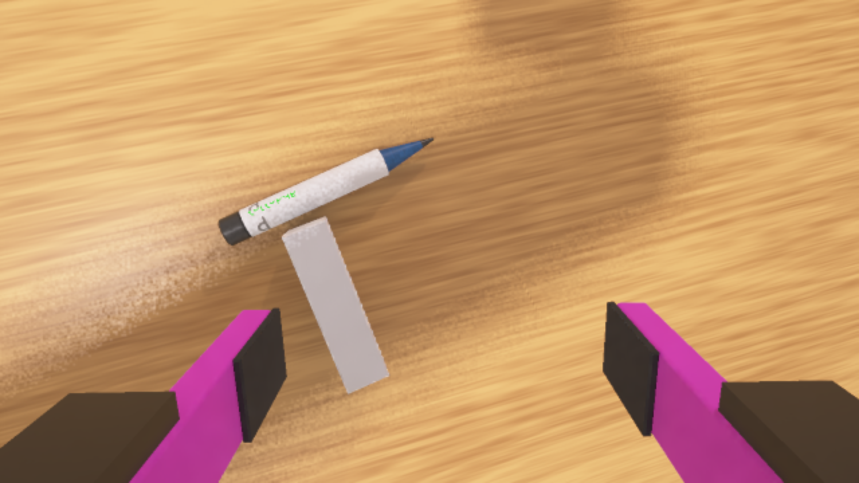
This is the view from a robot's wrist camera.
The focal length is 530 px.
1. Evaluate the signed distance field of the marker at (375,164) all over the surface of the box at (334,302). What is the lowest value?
About 4 mm.
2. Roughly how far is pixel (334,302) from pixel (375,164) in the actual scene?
About 72 mm.
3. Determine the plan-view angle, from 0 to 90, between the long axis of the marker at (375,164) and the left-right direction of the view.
About 25 deg.
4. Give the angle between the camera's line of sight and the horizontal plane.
About 78 deg.
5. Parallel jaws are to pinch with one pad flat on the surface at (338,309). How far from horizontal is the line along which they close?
About 90 deg.
